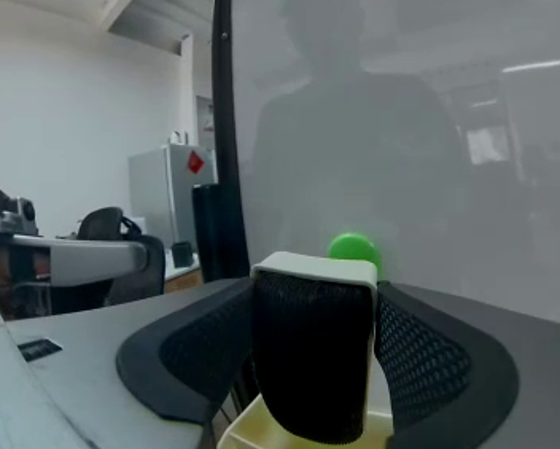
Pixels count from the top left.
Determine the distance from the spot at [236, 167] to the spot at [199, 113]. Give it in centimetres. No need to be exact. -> It comes to 311 centimetres.
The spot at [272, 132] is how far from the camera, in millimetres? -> I'd say 170 millimetres.
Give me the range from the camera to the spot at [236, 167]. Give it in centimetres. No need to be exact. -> 19 centimetres or so.
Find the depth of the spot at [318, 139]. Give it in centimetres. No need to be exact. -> Looks like 15 centimetres.
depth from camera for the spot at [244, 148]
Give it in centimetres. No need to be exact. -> Close to 19 centimetres.
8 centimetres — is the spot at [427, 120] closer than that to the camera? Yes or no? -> no
